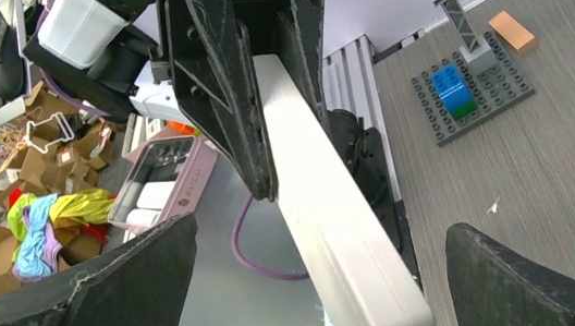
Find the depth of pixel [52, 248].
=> roughly 2488 mm
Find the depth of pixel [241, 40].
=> roughly 192 mm
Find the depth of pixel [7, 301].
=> roughly 83 mm
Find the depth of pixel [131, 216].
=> roughly 900 mm
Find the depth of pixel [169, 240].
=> roughly 127 mm
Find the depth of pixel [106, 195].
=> roughly 2723 mm
